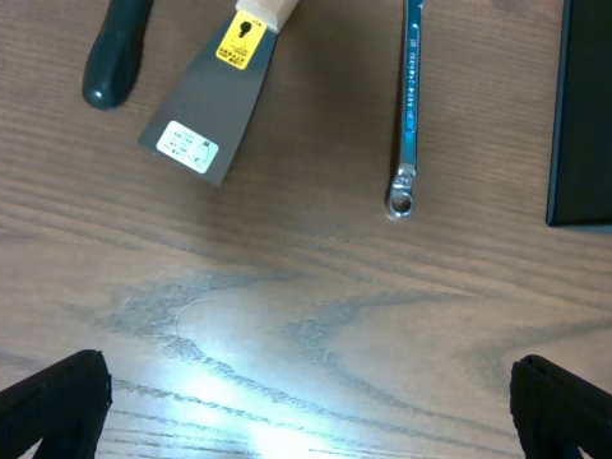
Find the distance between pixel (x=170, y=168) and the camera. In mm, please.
about 233 millimeters
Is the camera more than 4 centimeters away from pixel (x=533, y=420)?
yes
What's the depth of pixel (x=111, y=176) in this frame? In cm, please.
about 23.0 centimeters
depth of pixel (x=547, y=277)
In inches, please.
about 9.9 inches
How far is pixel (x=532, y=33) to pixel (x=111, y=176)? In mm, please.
about 269 millimeters
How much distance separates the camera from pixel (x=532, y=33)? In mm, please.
about 257 millimeters
